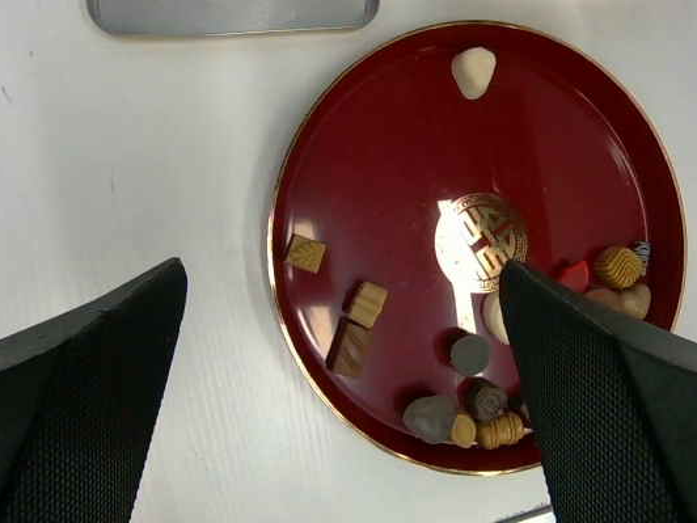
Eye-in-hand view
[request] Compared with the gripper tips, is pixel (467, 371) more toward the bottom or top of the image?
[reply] bottom
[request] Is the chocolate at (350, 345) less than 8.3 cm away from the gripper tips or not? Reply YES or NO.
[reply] NO
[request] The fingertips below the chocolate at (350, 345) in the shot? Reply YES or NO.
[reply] NO
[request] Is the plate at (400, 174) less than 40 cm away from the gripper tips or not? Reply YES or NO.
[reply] YES
